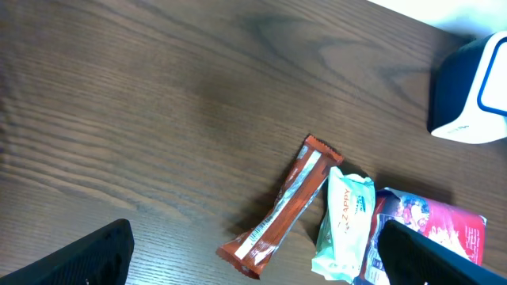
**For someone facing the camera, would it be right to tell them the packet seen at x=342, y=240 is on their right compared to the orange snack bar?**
no

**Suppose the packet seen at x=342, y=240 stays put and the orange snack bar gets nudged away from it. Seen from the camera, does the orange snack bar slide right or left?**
left

